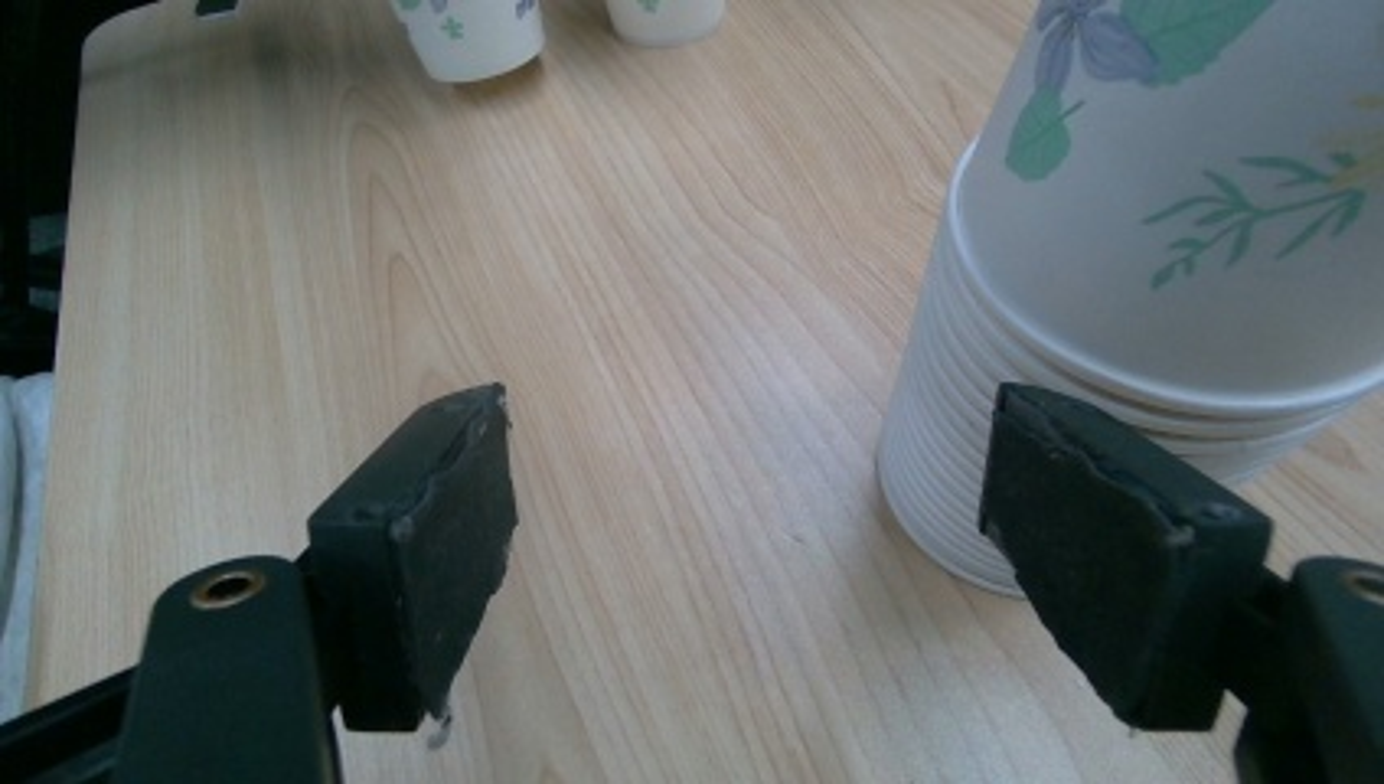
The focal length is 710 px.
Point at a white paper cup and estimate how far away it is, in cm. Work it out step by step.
Pixel: (474, 37)
Edge pixels: (412, 40), (543, 40)
Apparent size = 543 - 412 = 131 px
Actual size: about 5.2 cm
Distance from the camera = focal length * actual size / apparent size = 710 * 5.2 / 131 = 28.2 cm
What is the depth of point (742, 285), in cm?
23.8
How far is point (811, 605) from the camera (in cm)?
18.0
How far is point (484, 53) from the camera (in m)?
0.28
